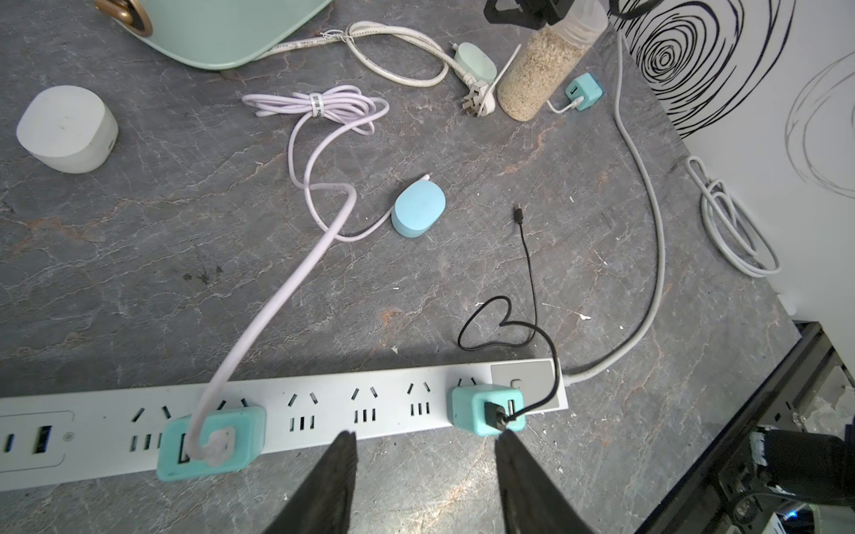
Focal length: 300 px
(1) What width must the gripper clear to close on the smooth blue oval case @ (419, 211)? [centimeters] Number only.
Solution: 4.2
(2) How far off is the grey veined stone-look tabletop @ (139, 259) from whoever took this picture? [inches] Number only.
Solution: 8.9
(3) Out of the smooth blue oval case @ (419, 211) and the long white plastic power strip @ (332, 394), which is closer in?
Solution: long white plastic power strip
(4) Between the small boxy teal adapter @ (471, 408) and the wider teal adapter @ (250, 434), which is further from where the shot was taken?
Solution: small boxy teal adapter
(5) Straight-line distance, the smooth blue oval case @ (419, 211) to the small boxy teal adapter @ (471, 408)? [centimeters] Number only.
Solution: 17.1
